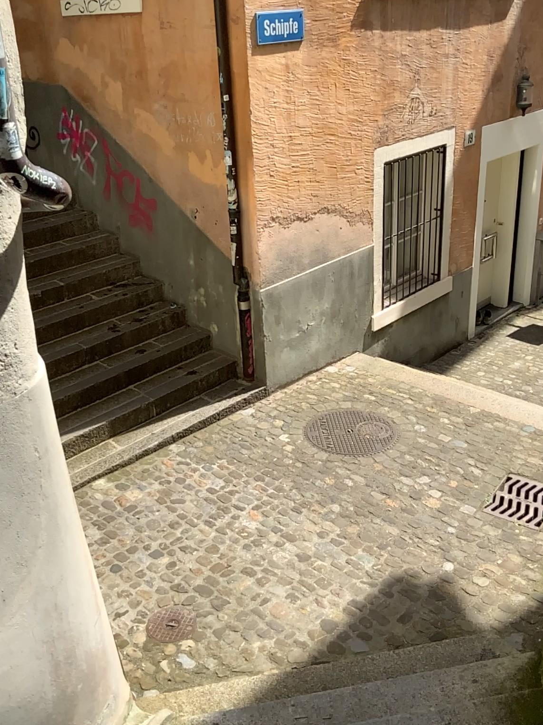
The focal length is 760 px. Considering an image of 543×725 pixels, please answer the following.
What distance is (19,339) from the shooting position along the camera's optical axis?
2008 mm

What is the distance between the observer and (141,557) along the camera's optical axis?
4555 mm

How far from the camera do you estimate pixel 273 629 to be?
3.94 m

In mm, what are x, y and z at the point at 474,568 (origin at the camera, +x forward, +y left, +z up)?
(4424, -1165, -1182)

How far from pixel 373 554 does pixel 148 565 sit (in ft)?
4.37

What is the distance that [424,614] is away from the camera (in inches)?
156

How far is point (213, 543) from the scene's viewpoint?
4711mm

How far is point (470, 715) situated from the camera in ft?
9.56

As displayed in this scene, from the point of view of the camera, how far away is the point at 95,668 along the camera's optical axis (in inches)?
104

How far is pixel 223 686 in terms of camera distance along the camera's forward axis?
138 inches

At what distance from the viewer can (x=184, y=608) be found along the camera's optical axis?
4.11 m

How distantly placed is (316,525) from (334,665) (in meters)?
1.39

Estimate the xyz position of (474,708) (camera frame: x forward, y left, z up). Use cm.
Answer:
(297, -78, -132)

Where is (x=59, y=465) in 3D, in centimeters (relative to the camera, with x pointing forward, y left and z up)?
(224, 62, -30)
